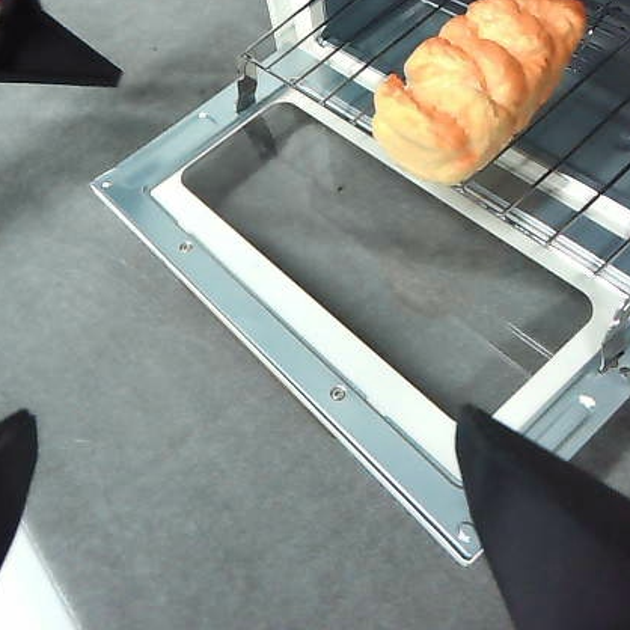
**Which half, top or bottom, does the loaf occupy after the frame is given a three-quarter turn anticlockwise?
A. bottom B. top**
A

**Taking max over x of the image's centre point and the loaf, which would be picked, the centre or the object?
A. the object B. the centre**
A

